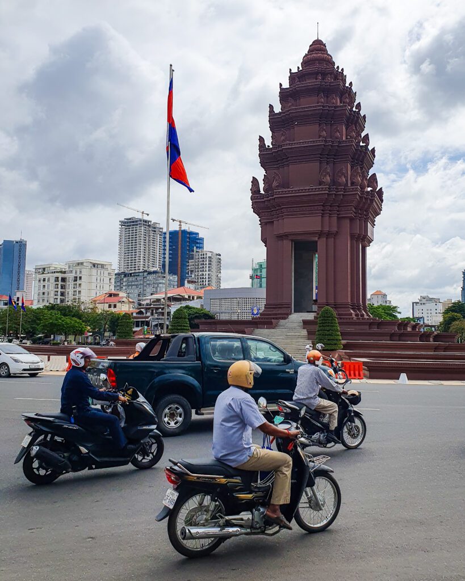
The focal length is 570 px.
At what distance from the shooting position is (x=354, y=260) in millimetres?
39281

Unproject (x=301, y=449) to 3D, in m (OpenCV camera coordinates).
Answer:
(0.66, 1.51, 5.41)

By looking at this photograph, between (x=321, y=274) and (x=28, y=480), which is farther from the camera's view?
(x=321, y=274)

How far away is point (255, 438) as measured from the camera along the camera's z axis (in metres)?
9.93

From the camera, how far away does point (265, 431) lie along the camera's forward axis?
16.5ft

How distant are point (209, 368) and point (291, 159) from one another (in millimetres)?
30256

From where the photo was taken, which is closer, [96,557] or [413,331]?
[96,557]

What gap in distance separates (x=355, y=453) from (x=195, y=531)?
4.92 meters

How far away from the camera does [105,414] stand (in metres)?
7.43

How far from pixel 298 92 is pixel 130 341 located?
68.2 feet

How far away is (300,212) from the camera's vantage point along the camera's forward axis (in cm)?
3753

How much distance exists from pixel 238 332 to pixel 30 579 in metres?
30.5

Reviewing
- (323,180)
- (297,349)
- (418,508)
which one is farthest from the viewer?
(323,180)

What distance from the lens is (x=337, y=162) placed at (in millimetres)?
38406

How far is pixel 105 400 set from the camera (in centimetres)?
753

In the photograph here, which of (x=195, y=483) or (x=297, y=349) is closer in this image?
(x=195, y=483)

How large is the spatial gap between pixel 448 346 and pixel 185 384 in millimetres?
24057

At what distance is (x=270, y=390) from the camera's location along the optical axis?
1113cm

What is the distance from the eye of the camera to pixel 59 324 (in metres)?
73.8

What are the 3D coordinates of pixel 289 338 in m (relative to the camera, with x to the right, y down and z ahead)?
(3.33, 2.81, 33.38)

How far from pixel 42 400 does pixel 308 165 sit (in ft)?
91.5

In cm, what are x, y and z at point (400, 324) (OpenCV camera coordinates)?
(1041, 213, 3525)

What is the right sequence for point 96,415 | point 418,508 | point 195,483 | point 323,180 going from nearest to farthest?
point 195,483
point 418,508
point 96,415
point 323,180
